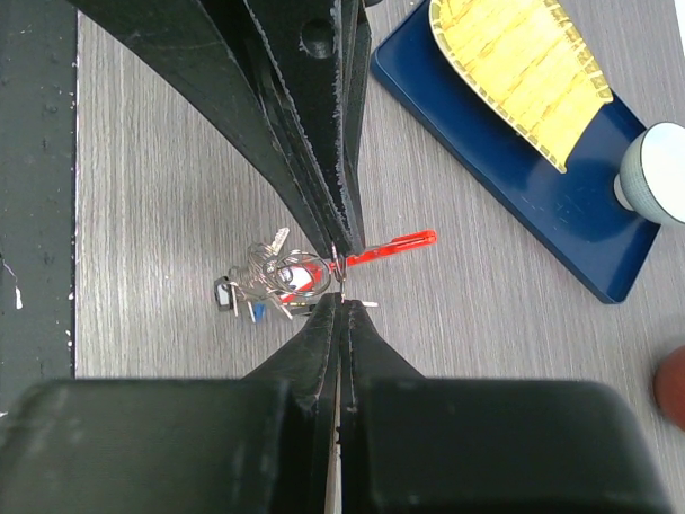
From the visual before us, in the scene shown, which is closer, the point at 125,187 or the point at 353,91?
the point at 353,91

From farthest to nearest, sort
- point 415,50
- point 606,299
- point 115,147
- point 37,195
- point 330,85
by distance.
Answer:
point 606,299 > point 415,50 > point 115,147 > point 37,195 > point 330,85

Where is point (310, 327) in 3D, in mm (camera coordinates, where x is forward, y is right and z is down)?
(113, -8, 18)

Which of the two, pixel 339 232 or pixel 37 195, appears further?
pixel 37 195

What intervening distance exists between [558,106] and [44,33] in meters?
0.45

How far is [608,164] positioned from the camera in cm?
48.8

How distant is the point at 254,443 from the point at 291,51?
84 mm

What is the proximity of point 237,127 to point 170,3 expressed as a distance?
3.3cm

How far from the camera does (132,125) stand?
12.68 inches

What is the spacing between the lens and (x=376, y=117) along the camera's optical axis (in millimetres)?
395

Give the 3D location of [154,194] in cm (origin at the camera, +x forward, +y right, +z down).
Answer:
(32.1, -13.6, -4.5)

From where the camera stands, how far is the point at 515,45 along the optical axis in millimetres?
451

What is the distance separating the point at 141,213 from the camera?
316 millimetres

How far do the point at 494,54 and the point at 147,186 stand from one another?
1.166 feet

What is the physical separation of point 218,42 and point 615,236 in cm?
50.4

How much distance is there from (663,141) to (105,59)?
52.2cm

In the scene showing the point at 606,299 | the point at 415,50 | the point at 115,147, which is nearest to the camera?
the point at 115,147

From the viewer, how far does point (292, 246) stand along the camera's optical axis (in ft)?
1.15

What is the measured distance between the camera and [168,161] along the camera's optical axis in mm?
327

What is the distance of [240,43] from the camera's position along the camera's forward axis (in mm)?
95

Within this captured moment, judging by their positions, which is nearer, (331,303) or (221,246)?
(331,303)

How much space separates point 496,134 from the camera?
0.44m

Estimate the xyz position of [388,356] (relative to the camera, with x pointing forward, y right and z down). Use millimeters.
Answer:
(93, 10, 21)
